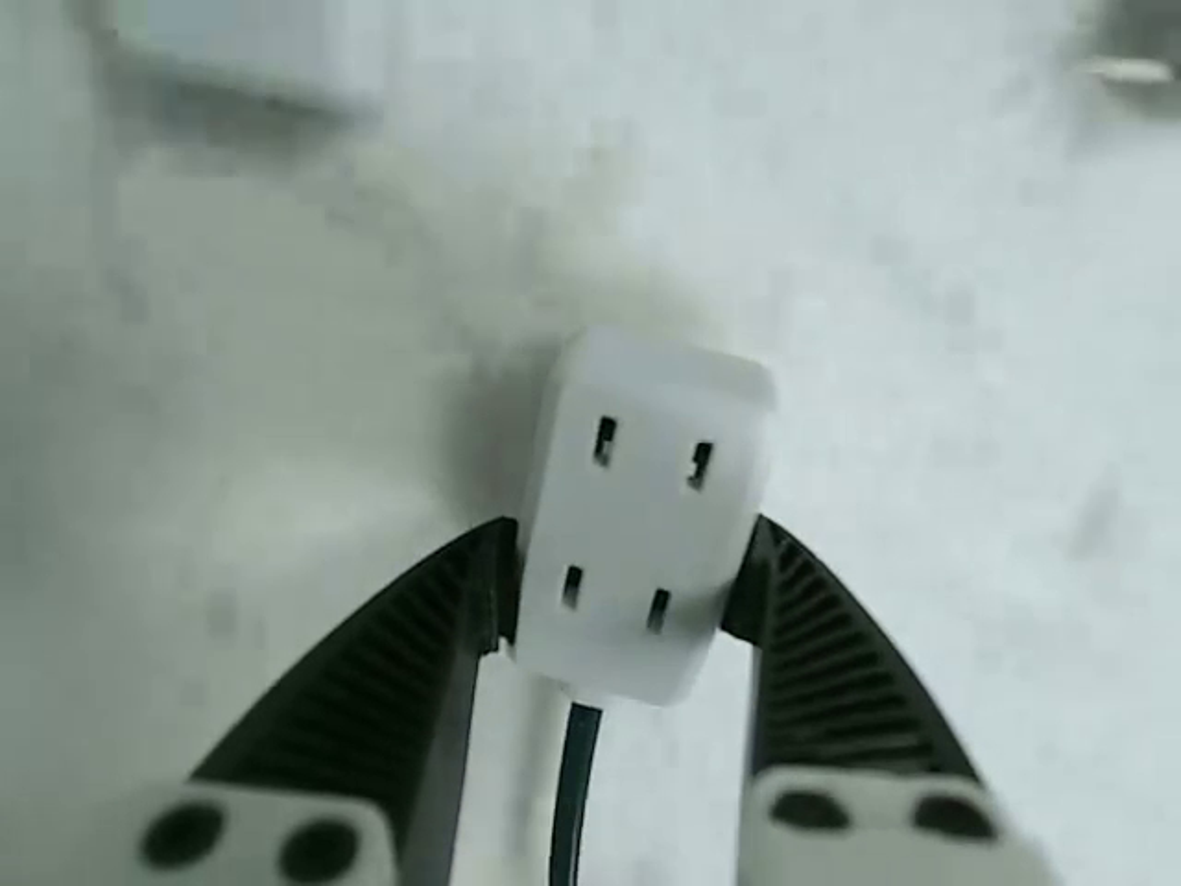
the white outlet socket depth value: 4.7 in
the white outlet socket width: 1.3 in
